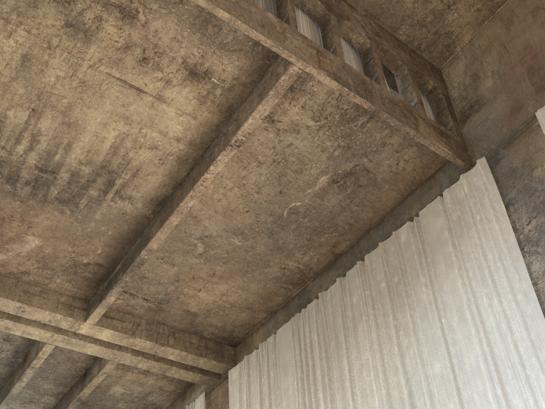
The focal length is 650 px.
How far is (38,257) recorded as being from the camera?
496 inches

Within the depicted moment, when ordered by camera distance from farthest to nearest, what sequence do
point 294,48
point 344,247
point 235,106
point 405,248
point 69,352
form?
1. point 69,352
2. point 344,247
3. point 405,248
4. point 235,106
5. point 294,48

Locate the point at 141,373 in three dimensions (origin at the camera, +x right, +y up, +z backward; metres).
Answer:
(-3.25, -4.17, -15.84)

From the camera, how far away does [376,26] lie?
11.9 m

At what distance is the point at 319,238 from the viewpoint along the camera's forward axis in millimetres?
12623

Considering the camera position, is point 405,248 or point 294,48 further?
point 405,248

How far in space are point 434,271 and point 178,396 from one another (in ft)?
30.1

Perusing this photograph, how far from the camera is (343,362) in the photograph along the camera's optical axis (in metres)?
11.3

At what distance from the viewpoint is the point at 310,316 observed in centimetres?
1275

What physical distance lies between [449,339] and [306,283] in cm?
461

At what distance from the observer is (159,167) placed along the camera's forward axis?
11.2 meters

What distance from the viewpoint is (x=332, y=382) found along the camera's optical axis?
1139 cm

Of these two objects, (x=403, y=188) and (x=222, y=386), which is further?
(x=222, y=386)

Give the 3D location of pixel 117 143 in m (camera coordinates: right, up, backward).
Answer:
(-2.47, 0.94, -10.80)

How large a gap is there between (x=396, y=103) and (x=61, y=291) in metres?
7.68

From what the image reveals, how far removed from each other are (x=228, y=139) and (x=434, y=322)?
4235 millimetres

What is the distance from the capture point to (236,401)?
13878 mm

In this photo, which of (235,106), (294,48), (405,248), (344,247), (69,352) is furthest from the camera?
(69,352)

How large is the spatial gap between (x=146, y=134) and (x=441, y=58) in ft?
18.7

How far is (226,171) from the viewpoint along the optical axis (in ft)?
37.1

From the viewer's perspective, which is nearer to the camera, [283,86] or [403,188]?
[283,86]

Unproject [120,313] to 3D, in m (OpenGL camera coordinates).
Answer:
(-3.27, -2.34, -13.93)

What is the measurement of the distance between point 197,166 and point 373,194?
3.20 metres
